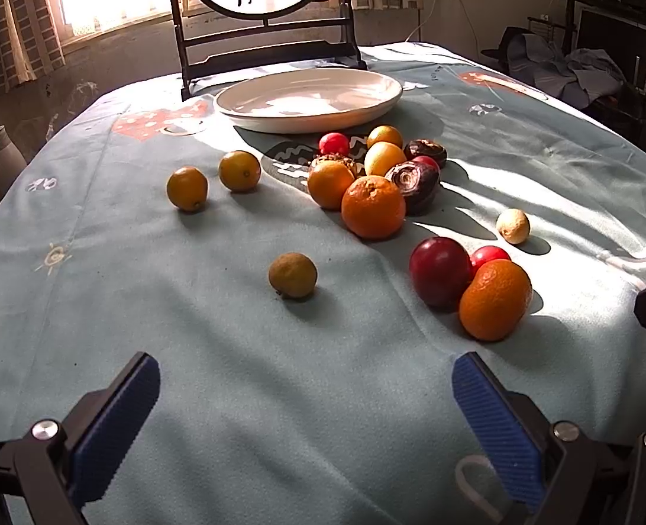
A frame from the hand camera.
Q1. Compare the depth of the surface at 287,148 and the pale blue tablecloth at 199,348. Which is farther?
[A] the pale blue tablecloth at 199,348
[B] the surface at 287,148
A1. [B] the surface at 287,148

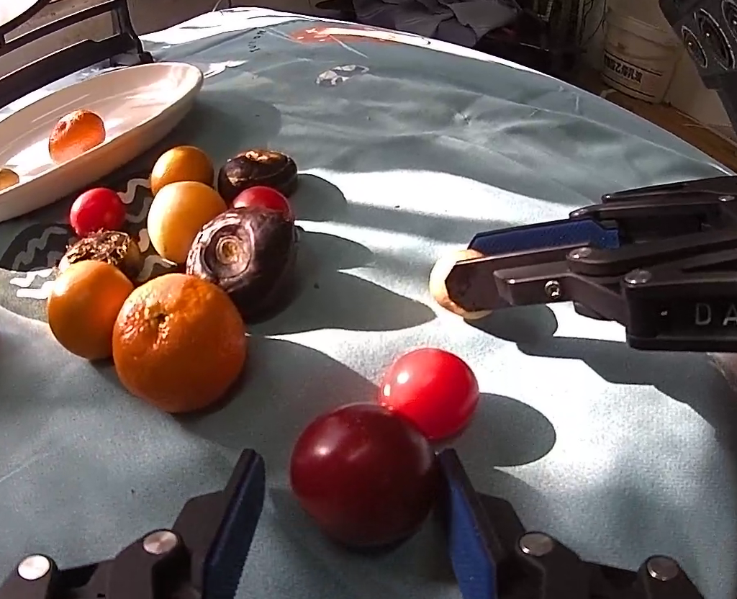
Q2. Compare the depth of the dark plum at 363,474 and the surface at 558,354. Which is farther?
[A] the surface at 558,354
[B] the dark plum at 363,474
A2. [A] the surface at 558,354

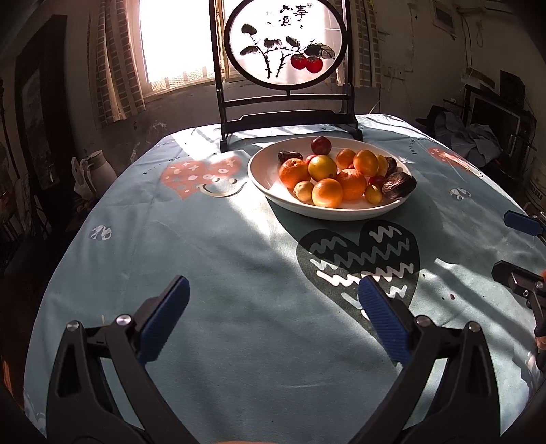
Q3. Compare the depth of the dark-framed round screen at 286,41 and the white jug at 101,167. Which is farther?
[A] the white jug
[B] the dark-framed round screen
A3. [A] the white jug

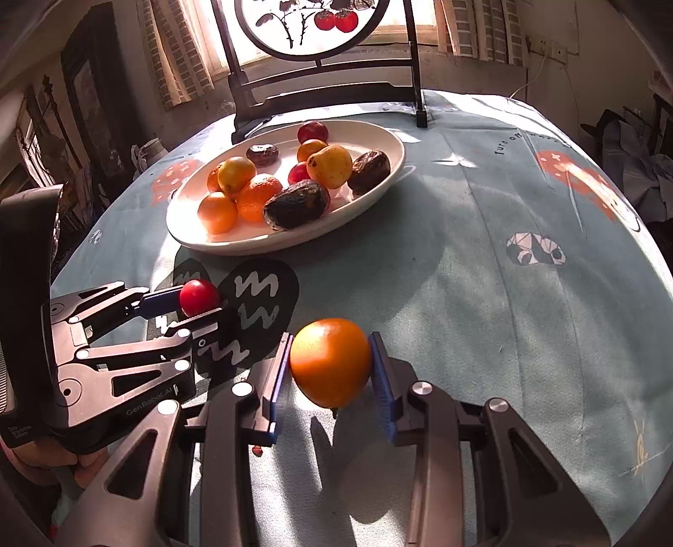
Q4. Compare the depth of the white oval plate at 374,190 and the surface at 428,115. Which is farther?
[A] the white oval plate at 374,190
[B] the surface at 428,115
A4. [B] the surface at 428,115

